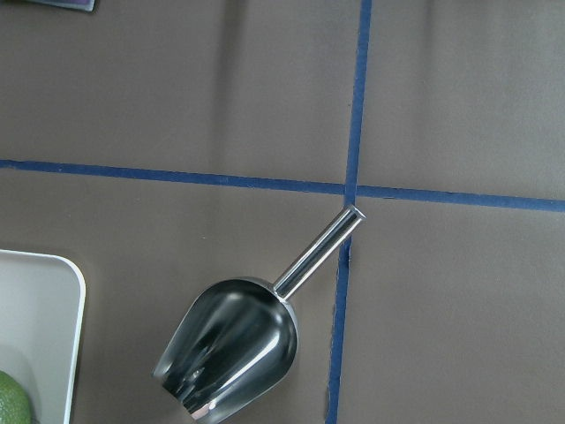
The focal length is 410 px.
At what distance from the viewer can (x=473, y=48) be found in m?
0.378

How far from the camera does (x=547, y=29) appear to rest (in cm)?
37.3

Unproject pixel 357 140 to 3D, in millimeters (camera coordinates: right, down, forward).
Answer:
(69, -66, 383)

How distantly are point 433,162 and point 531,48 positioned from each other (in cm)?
13.9

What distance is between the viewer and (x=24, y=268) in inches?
15.87

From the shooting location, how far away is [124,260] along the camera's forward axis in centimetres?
39.7

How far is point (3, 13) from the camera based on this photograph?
0.431 metres

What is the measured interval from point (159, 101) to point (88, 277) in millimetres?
187

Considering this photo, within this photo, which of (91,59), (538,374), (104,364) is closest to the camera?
(538,374)

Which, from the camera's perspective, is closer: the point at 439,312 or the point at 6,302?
the point at 439,312

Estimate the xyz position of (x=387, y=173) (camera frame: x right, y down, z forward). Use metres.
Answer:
(0.097, -0.034, 0.377)

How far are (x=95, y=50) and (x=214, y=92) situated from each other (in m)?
0.135

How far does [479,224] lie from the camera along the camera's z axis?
0.366 m

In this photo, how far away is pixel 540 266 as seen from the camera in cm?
35.8

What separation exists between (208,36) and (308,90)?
0.115 meters

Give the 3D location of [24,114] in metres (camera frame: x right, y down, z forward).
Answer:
(-0.268, -0.099, 0.420)

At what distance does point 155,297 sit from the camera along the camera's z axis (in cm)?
39.1

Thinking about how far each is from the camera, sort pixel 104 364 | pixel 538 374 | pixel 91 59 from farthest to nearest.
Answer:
pixel 91 59
pixel 104 364
pixel 538 374

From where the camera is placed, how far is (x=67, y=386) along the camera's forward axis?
0.387 meters

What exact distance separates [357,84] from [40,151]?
32.5 cm

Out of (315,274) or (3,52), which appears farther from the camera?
(3,52)

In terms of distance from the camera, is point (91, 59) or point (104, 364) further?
point (91, 59)
